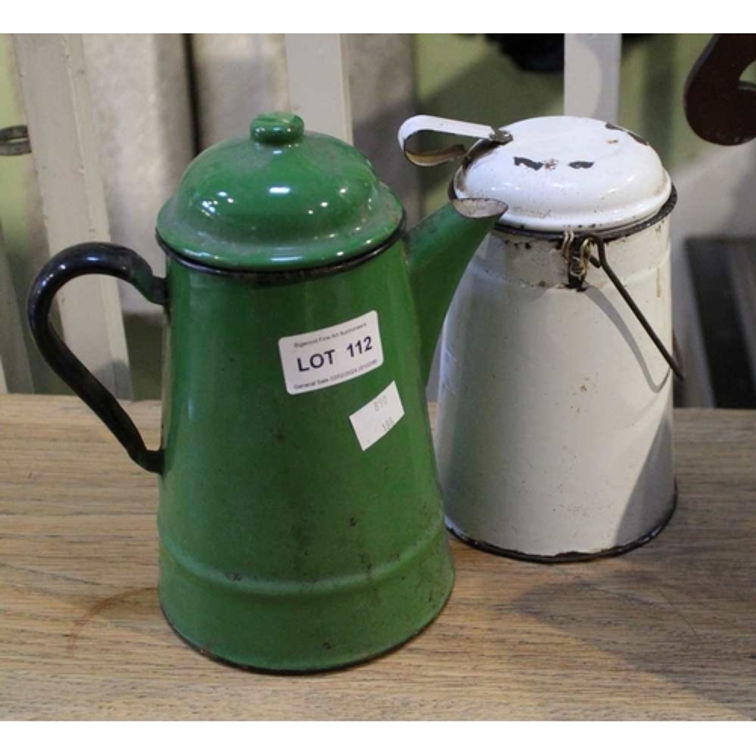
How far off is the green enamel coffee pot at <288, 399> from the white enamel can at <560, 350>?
Looks like 5.5 inches.
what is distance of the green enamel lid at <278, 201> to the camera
Around 29.6 inches.
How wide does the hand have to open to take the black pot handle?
It's about 2.3 inches across.
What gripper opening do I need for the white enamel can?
About 4.2 inches, judging by the image.
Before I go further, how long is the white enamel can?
It's about 8.1 inches long.
